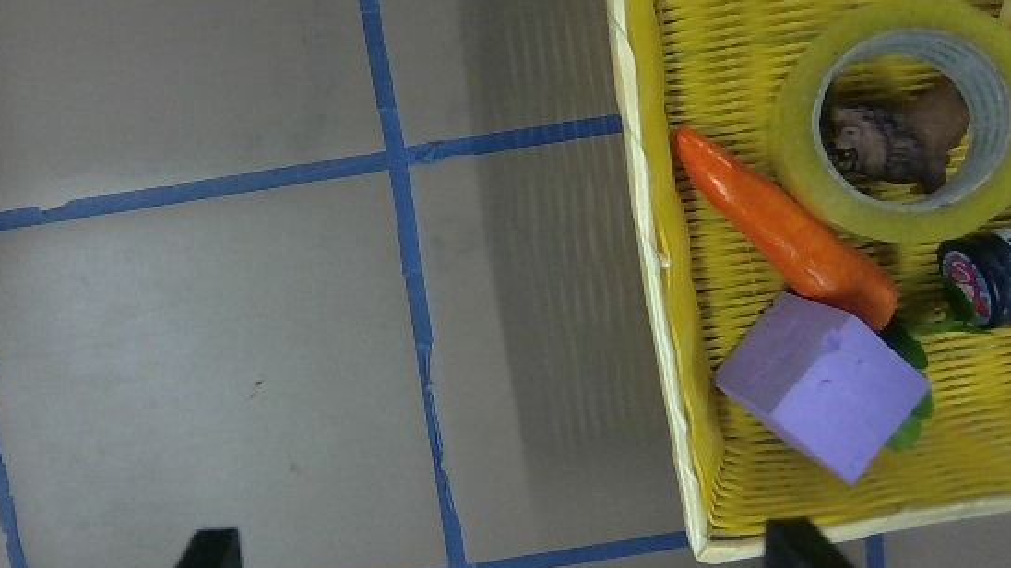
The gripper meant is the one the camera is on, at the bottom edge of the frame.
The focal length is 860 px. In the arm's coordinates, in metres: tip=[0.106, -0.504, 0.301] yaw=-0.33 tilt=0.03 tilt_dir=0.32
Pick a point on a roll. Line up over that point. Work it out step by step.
Roll: at (952, 37)
Going straight down, the gripper lands at: (448, 296)
Offset right in the image ~ 0.223 m
Offset up in the image ~ 0.121 m
Image right, in the arm's axes = (cos(yaw), sin(yaw)) = (cos(-0.33), sin(-0.33)) = (0.946, -0.324)
Image up, in the arm's axes = (-sin(yaw), cos(yaw)) = (0.324, 0.946)
Move = offset right * image right + offset up * image up = 0.223 * (0.946, -0.324) + 0.121 * (0.324, 0.946) = (0.250, 0.042) m
New position = tip + move = (0.106, -0.504) + (0.250, 0.042) = (0.356, -0.462) m
Length of the move = sqrt(0.250**2 + 0.042**2) = 0.254 m
Already lined up (within 0.02 m)? 0.254 >= 0.02, so no
